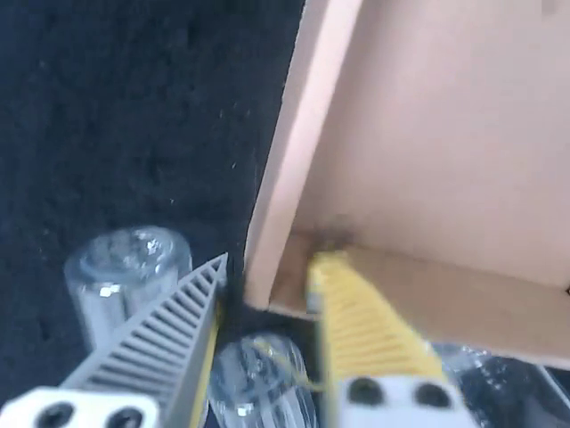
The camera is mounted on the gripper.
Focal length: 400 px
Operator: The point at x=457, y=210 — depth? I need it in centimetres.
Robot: Roughly 15.2 centimetres
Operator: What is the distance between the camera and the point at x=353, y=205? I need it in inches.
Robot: Roughly 5.9 inches
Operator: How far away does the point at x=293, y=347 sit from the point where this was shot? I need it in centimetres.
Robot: Roughly 17.0 centimetres
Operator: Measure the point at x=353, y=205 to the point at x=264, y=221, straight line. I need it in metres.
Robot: Roughly 0.051 metres
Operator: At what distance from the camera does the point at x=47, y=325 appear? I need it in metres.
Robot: Roughly 0.184 metres
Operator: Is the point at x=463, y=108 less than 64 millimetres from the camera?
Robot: No
